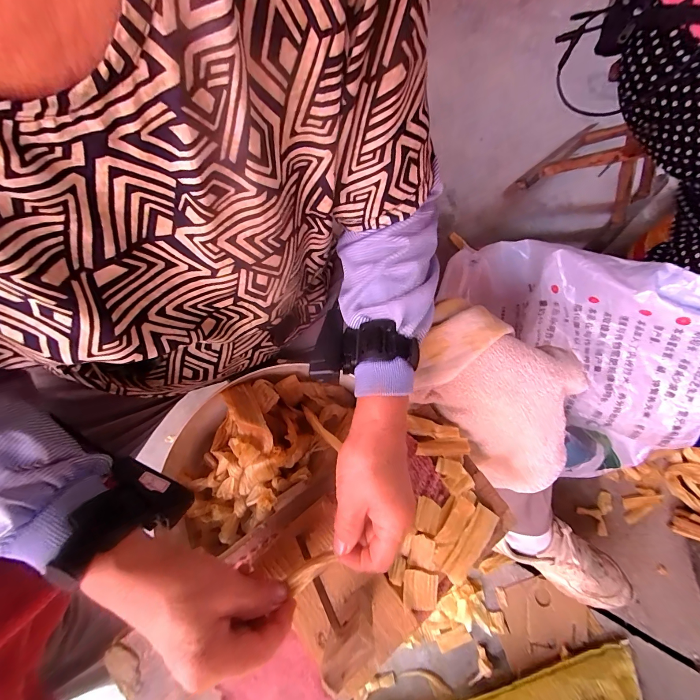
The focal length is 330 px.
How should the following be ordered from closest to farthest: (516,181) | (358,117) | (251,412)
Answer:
(358,117), (251,412), (516,181)

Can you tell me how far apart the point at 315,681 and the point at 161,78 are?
0.448 meters

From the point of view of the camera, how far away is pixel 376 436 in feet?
0.865

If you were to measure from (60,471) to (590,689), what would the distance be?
776 millimetres

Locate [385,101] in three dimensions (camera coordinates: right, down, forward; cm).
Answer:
(2.2, -15.1, 20.3)

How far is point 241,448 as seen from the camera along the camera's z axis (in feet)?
1.257

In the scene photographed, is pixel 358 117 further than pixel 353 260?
No

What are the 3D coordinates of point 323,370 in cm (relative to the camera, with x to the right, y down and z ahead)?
(-2.4, 1.8, 30.2)

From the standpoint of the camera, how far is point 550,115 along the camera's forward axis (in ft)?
3.107

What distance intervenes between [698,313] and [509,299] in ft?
0.892

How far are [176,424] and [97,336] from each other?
0.493 metres

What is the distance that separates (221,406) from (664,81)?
0.771 metres

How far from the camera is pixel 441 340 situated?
1.179ft

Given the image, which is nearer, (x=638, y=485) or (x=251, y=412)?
(x=251, y=412)

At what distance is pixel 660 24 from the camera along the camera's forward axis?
473 mm

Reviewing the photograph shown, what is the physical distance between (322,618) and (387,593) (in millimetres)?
63

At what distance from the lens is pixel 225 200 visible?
0.207 m

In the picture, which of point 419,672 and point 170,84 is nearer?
point 170,84

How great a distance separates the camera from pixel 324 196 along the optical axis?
24.6 cm

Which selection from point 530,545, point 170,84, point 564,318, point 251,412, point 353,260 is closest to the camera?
point 170,84

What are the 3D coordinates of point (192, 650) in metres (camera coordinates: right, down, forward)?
(-0.101, 0.193, 0.214)

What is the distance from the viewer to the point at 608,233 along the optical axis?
83.5cm

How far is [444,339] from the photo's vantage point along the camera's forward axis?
0.359 metres
